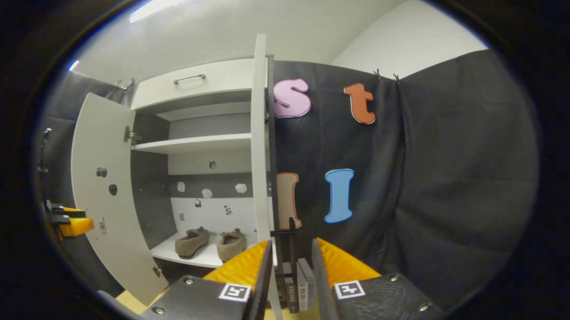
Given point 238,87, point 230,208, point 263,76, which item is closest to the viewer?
point 263,76

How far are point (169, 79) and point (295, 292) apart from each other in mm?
891

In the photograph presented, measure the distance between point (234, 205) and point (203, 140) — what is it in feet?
1.289

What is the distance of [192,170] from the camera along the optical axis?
2.247 feet

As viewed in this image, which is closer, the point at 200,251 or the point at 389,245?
the point at 200,251

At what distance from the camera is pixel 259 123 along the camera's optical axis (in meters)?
0.178

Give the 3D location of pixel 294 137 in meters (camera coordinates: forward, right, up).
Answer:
(0.729, 0.043, 0.111)

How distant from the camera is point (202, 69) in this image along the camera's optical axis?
0.416 m

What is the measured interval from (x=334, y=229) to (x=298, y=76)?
35.16 inches

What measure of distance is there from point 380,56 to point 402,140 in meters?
1.001

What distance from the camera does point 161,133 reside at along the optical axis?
1.930 feet

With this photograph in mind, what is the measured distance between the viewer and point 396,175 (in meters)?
0.768

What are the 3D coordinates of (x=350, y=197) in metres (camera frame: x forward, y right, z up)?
(0.748, 0.318, -0.201)

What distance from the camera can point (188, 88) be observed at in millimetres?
405

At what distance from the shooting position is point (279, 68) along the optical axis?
0.762 metres

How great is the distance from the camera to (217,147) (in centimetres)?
58.7

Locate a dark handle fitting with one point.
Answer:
[294, 247]

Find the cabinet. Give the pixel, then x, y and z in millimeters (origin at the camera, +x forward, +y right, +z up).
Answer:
(194, 86), at (408, -267, 253)

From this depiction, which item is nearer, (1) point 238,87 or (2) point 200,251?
(1) point 238,87
